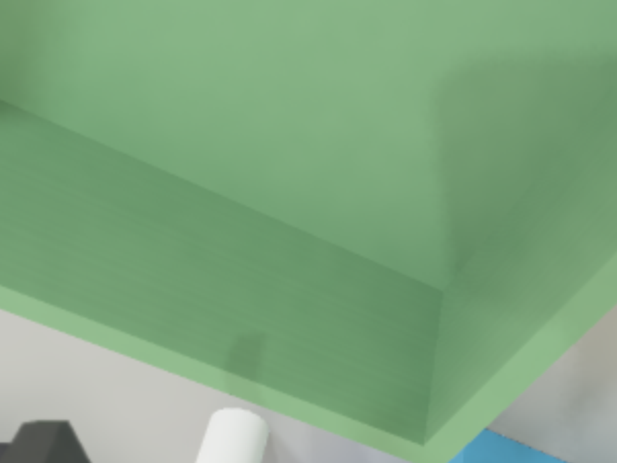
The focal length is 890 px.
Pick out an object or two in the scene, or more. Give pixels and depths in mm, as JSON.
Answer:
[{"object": "cap", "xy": [230, 457], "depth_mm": 264}]

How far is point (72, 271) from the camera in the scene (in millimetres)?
183

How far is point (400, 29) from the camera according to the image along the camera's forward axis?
0.561 feet

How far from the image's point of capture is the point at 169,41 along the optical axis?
7.27 inches

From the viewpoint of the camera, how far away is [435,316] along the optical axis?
21.2 cm

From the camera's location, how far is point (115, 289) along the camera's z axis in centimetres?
18.4

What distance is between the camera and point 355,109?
0.186 metres

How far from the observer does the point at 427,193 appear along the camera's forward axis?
19.8 cm

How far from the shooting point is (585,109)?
17.4 cm
